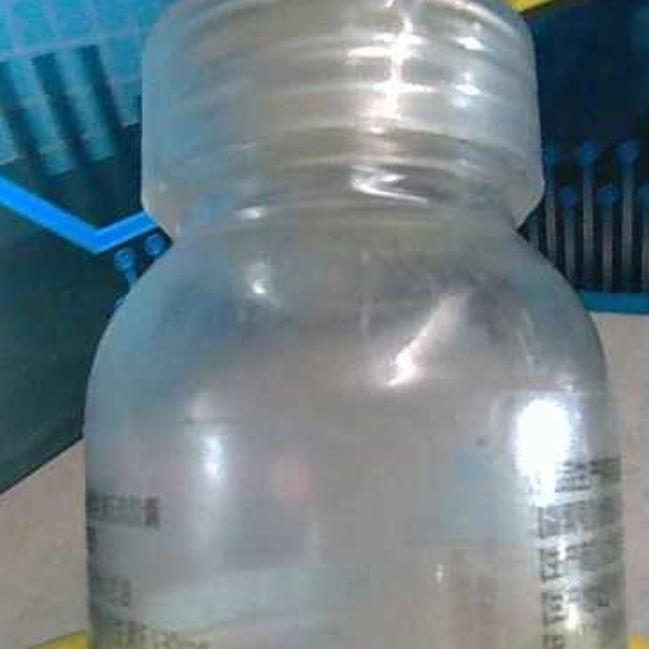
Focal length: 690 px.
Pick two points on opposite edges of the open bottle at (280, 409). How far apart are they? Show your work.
True size ≈ 4.5 cm
Edges: (85, 413), (613, 403)
Size in the image = √((613 - 85)² + (413 - 403)²) = 528 px
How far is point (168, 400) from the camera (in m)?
0.051
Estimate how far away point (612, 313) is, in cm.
63.3
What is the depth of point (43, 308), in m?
0.565
